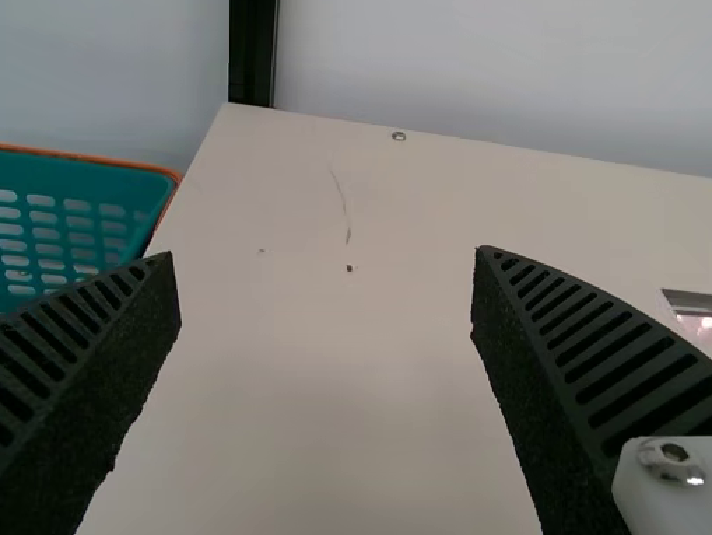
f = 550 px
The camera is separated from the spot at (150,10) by five hundred fourteen millimetres.
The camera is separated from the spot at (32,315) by one hundred millimetres.
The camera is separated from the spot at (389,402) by two hundred eighty-four millimetres.
